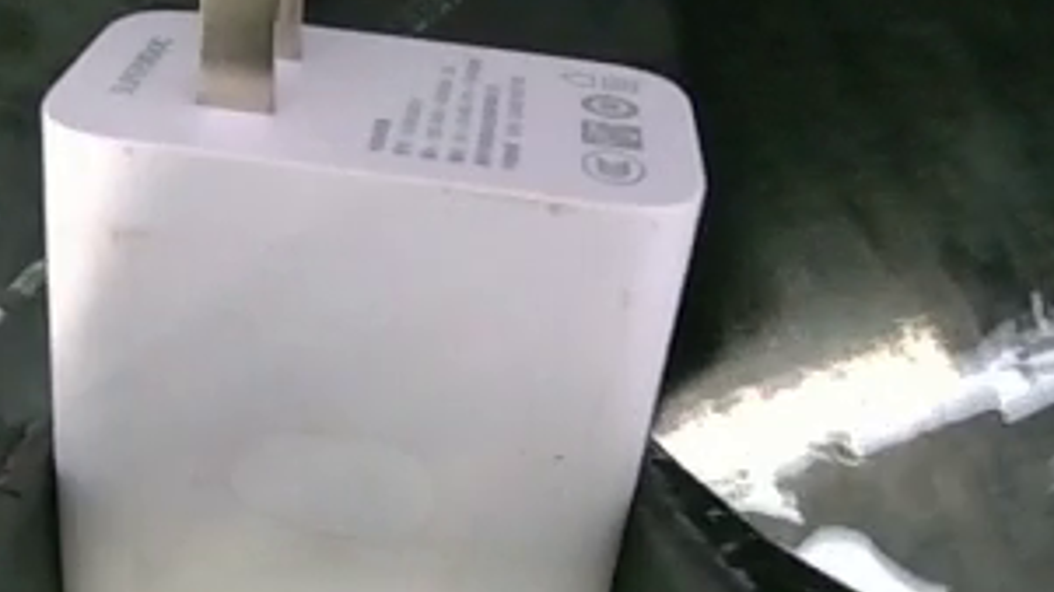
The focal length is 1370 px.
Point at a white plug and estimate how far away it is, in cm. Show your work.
Location: (369, 271)
Edges: (47, 230), (659, 366)
Apparent size = sqrt((659 - 47)**2 + (366 - 230)**2) = 627 px
Actual size ~ 5.3 cm
Distance from the camera = focal length * actual size / apparent size = 1370 * 5.3 / 627 = 11.6 cm
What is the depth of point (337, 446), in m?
0.121
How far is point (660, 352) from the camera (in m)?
0.116
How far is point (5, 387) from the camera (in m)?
0.161
